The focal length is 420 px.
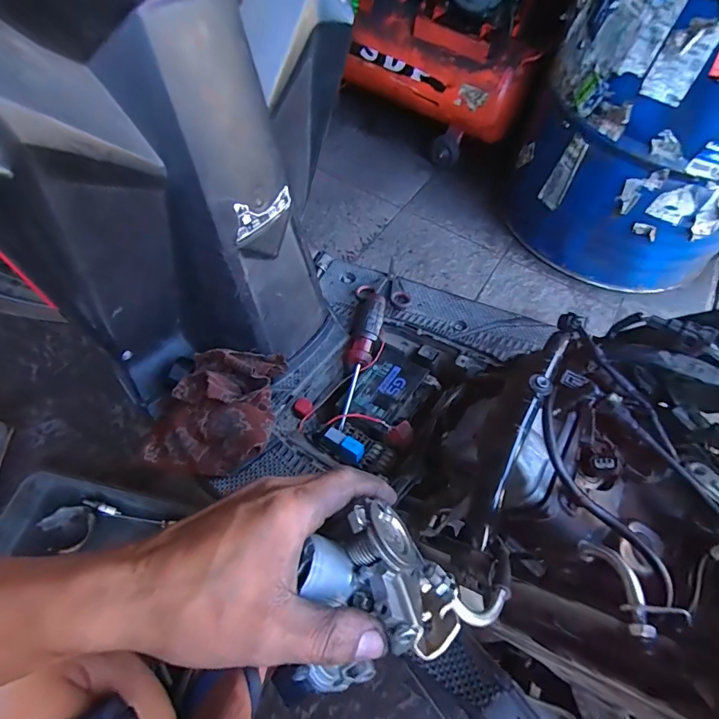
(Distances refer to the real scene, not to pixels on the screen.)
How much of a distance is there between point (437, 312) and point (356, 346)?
0.125 m

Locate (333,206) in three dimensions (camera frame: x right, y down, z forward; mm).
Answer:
(-68, -399, 1100)

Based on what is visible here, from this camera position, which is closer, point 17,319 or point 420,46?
point 17,319

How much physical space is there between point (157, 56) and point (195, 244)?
14.4 centimetres

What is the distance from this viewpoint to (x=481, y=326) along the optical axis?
0.550 m

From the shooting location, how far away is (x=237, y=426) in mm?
426

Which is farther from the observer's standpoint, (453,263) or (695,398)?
(453,263)

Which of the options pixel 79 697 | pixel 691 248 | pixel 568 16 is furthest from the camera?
pixel 691 248

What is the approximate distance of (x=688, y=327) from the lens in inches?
13.39

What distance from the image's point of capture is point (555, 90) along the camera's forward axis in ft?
2.892

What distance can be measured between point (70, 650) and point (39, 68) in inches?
12.68

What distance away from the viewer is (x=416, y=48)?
1081 millimetres

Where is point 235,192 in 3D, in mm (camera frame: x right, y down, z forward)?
(-109, -146, 367)

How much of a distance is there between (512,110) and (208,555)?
1242mm

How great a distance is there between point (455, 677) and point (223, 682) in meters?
0.375

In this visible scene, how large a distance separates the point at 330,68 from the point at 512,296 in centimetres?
69.7

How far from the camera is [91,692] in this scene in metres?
0.306

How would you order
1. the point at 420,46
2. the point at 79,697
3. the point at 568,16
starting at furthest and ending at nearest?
the point at 420,46, the point at 568,16, the point at 79,697

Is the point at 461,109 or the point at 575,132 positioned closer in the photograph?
the point at 575,132

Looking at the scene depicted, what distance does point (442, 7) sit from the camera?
1011 millimetres

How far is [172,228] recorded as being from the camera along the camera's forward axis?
1.232ft

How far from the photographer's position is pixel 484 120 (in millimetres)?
1088

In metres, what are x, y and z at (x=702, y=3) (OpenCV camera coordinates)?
(0.509, -0.528, 0.624)
